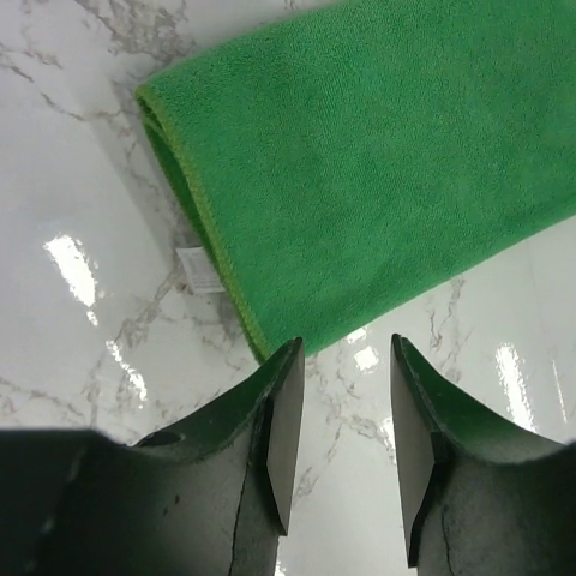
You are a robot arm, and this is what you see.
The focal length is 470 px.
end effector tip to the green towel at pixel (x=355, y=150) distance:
12 centimetres
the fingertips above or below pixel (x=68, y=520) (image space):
above
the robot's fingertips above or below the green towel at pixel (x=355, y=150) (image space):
below
